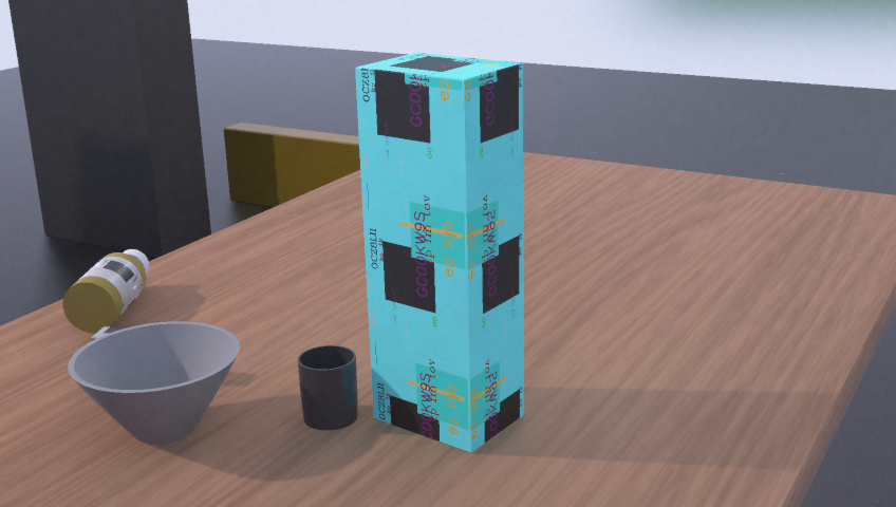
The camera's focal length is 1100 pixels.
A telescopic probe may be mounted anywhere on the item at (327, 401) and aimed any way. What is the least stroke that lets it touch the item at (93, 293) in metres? Roughly 0.237 meters
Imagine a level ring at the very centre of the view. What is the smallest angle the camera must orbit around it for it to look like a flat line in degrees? Roughly 20°
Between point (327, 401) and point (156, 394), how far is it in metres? Roughly 0.119 meters
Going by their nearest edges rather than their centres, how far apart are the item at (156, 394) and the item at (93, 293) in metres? Roughly 0.136 meters
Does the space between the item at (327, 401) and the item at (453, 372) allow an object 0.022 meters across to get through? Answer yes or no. No
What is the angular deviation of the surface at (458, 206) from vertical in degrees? Roughly 0°
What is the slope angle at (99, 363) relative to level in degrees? Roughly 59°
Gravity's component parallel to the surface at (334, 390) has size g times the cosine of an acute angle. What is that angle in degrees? Roughly 1°
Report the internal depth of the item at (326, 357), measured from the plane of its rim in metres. Roughly 0.041 meters
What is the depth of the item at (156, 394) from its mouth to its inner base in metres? Roughly 0.054 meters
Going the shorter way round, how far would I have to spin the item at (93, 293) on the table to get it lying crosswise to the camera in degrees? Roughly 85°
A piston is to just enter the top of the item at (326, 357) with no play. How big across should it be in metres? Roughly 0.039 meters
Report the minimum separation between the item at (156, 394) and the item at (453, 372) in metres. Roughly 0.092 meters
